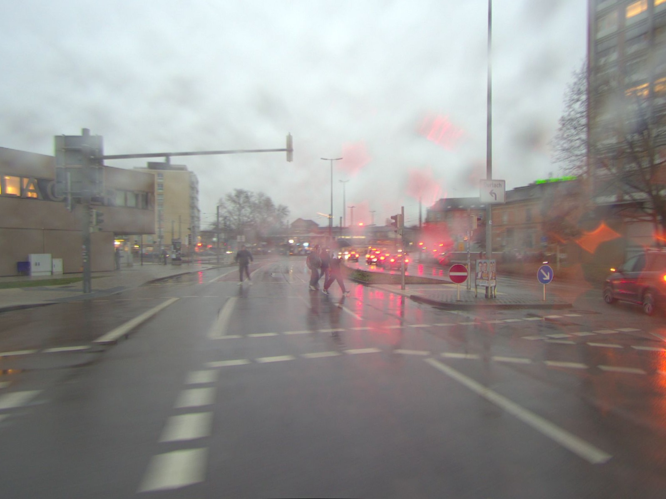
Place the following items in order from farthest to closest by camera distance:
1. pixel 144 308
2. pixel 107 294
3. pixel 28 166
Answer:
pixel 28 166, pixel 107 294, pixel 144 308

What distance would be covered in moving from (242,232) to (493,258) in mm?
42598

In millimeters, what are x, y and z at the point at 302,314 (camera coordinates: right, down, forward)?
(-1255, 2609, 16885)

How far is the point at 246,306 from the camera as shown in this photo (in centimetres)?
1890

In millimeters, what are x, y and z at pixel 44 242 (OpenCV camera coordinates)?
(-18762, -444, 25913)

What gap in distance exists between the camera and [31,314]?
25062mm

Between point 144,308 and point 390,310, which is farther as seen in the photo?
point 390,310

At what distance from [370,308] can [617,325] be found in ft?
21.1

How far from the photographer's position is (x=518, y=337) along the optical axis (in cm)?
1213

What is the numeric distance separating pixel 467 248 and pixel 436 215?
1338mm

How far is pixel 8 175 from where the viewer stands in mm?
26234

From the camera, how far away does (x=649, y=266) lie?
1058 cm

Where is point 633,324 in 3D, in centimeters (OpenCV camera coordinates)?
(660, 158, 930)

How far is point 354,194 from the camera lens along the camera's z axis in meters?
70.7

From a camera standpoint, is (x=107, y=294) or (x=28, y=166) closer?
(x=107, y=294)

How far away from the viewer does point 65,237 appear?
88.9 feet

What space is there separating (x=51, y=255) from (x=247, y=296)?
52.6 ft

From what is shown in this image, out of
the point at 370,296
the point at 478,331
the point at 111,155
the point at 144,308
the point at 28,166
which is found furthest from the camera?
the point at 28,166

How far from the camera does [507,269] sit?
40.9 feet

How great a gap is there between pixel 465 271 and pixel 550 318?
308 centimetres

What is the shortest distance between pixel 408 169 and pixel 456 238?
35.6 metres

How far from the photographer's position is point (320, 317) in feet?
62.1
